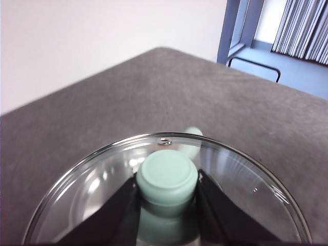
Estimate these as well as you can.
Operator: Camera-to-dark grey table at x=154, y=93 range? Use a full sentence.
Robot: The camera is separated from the dark grey table at x=154, y=93 by 66.0 centimeters.
Operator: Range to the surface at x=168, y=218? Use a full sentence.
Robot: From the lens, the surface at x=168, y=218 is about 10.7 centimeters away.
Operator: How far is the dark grey table at x=154, y=93 to the surface at x=168, y=218? Use a full sentence.
Robot: Measured in 3D, the distance from the dark grey table at x=154, y=93 to the surface at x=168, y=218 is 56.9 centimeters.
Operator: Which is nearer to the camera, would you say: the surface at x=185, y=192 or the surface at x=42, y=175? Use a full sentence.
Robot: Between the surface at x=185, y=192 and the surface at x=42, y=175, the one closer to the camera is the surface at x=185, y=192.
Operator: Next: the surface at x=12, y=9 or the surface at x=184, y=171, which is closer to the camera? Use a full sentence.
Robot: Of the two, the surface at x=12, y=9 and the surface at x=184, y=171, the one nearest the camera is the surface at x=184, y=171.
Operator: Distance between the surface at x=12, y=9 and the surface at x=185, y=192 please
Use a full sentence.
Robot: As the crow flies, the surface at x=12, y=9 to the surface at x=185, y=192 is 55.5 centimeters.
Operator: If I'm looking through this camera, how far away is the surface at x=298, y=70? Use a full sentence.
Robot: From the viewpoint of this photo, the surface at x=298, y=70 is 284.3 centimeters away.
Operator: how far away is the surface at x=134, y=107 from the camera in this shot
Use a full sentence.
Robot: The distance from the camera to the surface at x=134, y=107 comes out to 59.8 centimeters.
